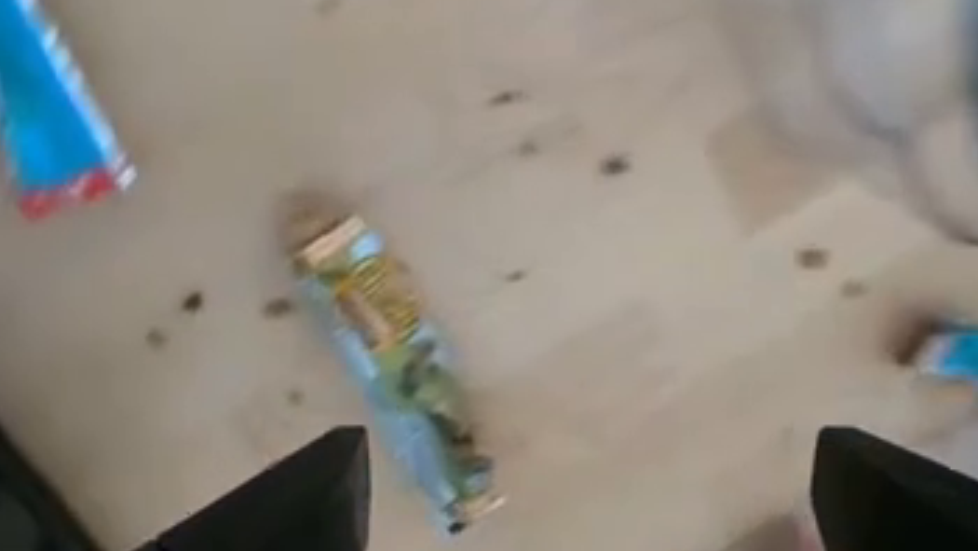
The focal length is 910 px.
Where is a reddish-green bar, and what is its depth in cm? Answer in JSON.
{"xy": [400, 370], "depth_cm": 34.2}
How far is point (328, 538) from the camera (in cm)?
8.6
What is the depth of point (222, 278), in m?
0.334
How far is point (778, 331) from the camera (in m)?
0.400
